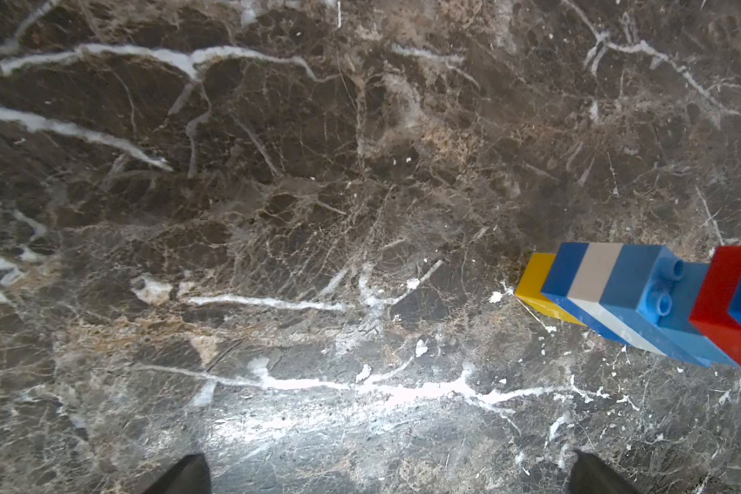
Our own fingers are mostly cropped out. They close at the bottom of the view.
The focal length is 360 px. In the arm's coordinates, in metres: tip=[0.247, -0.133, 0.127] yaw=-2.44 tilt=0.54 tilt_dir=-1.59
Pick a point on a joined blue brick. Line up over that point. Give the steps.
Joined blue brick: at (647, 274)
Going straight down, the gripper lands at: (312, 352)
Error right in the image ≈ 0.138 m
Error up in the image ≈ 0.043 m
Image right, in the arm's axes = (cos(yaw), sin(yaw)) = (cos(-2.44), sin(-2.44)) = (-0.764, -0.645)
Image up, in the arm's axes = (-sin(yaw), cos(yaw)) = (0.645, -0.764)
Move = error right × image right + error up × image up = 0.138 × (-0.764, -0.645) + 0.043 × (0.645, -0.764) = (-0.078, -0.122) m
New position = tip + move = (0.247, -0.133) + (-0.078, -0.122) = (0.169, -0.255) m
Length of the move = √((-0.078)² + (-0.122)²) = 0.145 m
Lined up to begin with (within 0.02 m)? 0.145 ≥ 0.02, so no
